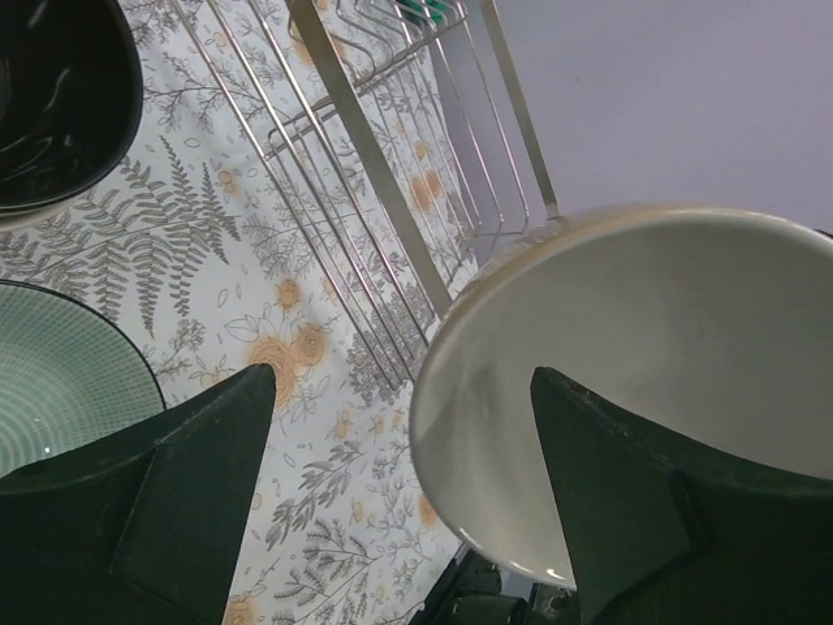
Measured at the fingertips, my distance to the teal bowl at pixel (x=76, y=383) is 13 centimetres.
From the end effector fingertips to the white bowl at pixel (x=690, y=313) it is 8 centimetres.
